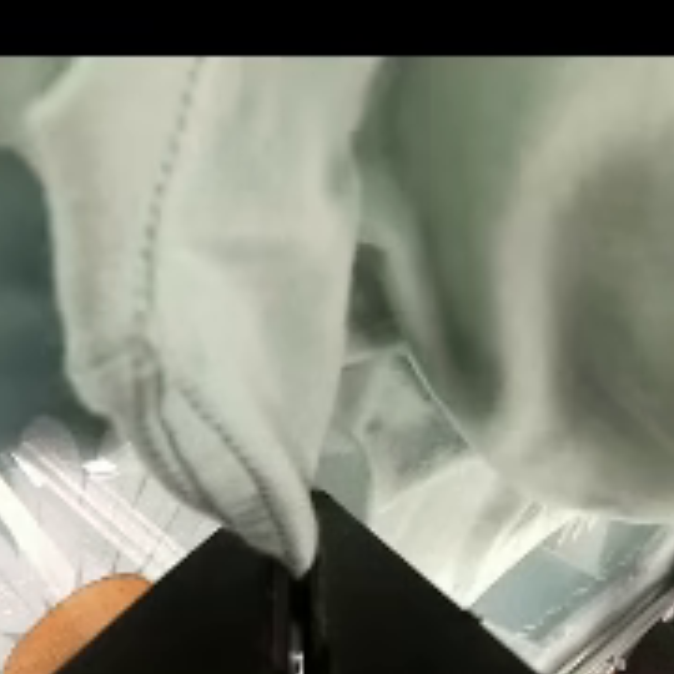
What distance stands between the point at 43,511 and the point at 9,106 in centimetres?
7.6

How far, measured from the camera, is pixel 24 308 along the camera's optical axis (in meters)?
0.138

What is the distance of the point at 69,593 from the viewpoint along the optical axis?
0.176 meters

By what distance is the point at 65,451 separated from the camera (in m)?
0.160

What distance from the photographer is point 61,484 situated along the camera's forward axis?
0.536ft

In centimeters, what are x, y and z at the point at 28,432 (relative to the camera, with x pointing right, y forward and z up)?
(-5.2, 15.0, -1.6)

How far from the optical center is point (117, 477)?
0.174 m

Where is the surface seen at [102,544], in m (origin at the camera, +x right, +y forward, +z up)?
(-0.047, 0.179, -0.042)

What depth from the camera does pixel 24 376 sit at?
5.67 inches

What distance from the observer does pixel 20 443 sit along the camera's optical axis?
15.0 centimetres

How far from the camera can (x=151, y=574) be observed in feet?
0.636

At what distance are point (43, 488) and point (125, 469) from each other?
0.73 inches

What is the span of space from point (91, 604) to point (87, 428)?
4.4 centimetres

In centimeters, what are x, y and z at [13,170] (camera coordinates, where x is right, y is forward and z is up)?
(-4.6, 12.7, 2.3)

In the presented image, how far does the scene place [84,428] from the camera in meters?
0.160

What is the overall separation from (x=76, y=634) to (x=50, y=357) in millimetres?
69
